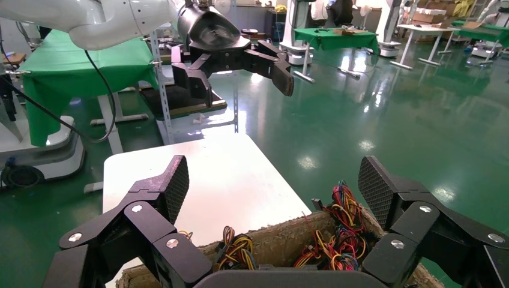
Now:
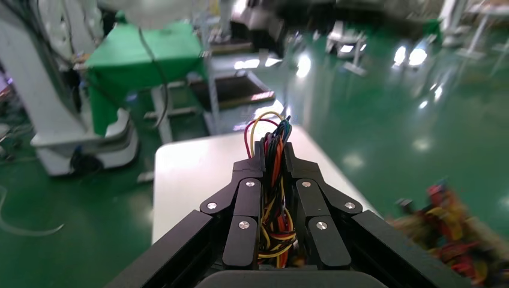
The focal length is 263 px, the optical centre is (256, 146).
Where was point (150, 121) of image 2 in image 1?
[98, 126]
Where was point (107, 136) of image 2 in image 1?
[47, 145]
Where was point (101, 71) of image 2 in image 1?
[38, 77]
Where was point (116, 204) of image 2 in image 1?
[60, 217]
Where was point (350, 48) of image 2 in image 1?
[300, 56]
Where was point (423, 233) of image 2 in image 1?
[329, 224]
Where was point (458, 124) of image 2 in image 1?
[392, 127]
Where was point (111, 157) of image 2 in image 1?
[52, 168]
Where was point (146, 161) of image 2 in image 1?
[94, 170]
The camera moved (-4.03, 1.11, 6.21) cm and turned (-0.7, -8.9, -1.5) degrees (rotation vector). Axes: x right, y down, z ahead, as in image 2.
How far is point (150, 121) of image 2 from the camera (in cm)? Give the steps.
In image 1: (98, 126)
Lens distortion: small
Corrected for the turn = (98, 126) rotated by (0.7, 8.9, 1.5) degrees = (150, 121)
Shift in x = 150 - 150 = 0 px, too small to triangulate
Estimated depth ≈ 260.2 cm
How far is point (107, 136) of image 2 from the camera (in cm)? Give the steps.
In image 1: (47, 145)
Lens distortion: small
Corrected for the turn = (47, 145) rotated by (0.7, 8.9, 1.5) degrees = (107, 138)
Shift in y = 138 - 136 = 2 px, too small to triangulate
Estimated depth ≈ 177.8 cm
